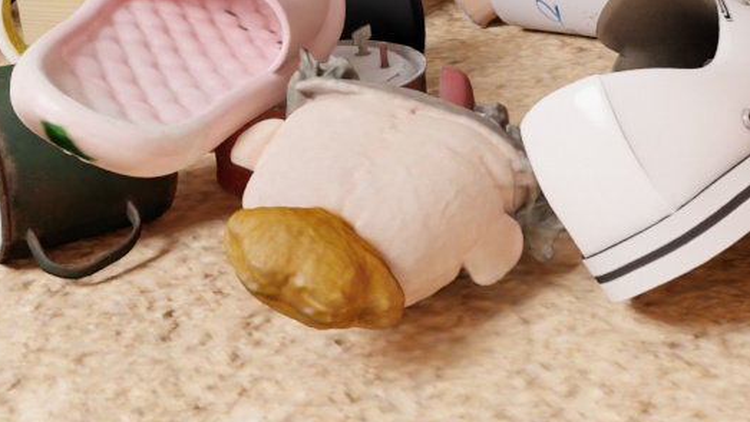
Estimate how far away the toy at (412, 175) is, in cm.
49.7
